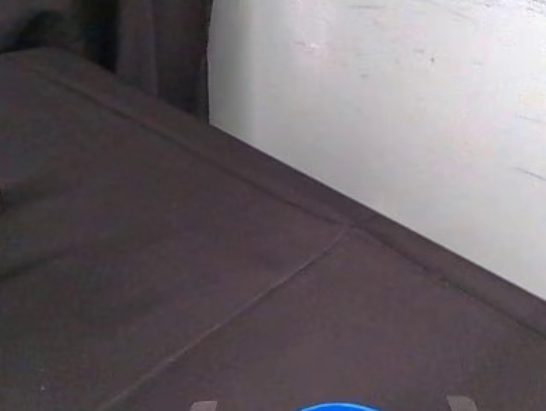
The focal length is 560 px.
Input: does the camera sit more than 0.5m from the surface at (398, 69)
(Y/N)
Output: Y
Input: Find out if the surface at (435, 387) is farther than 0.7m from the camera
(Y/N)
Output: N
Input: The surface at (439, 28) is how far from the surface at (435, 387) (m)? Round it.
Output: 0.48m
Input: What's the camera depth reading for the surface at (481, 249) (m)? Round it.
Output: 0.74m
